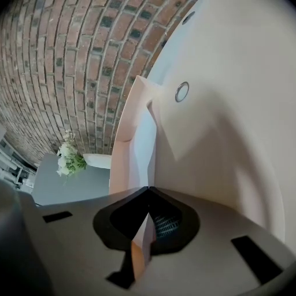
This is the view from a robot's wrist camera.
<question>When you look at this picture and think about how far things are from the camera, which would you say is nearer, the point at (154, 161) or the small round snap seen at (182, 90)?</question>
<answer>small round snap seen at (182, 90)</answer>
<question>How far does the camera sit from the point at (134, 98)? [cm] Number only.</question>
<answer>16.8</answer>
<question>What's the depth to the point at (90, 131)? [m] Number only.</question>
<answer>0.542</answer>
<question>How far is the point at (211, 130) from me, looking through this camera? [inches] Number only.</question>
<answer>2.4</answer>
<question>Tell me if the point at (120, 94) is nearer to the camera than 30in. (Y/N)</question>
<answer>Y</answer>
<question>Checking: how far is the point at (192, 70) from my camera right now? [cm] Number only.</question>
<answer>8.2</answer>
